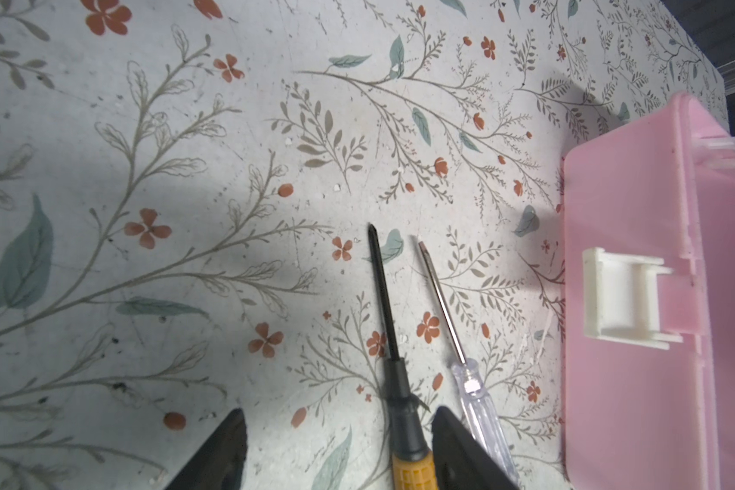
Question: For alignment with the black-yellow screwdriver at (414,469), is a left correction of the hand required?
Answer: no

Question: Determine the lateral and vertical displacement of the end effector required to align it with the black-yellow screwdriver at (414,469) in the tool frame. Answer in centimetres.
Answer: right: 3.6 cm and down: 5.5 cm

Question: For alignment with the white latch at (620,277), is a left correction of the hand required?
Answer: no

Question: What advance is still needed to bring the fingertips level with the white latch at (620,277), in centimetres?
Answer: 8.4 cm

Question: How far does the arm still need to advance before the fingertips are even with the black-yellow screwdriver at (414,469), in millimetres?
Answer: 18 mm

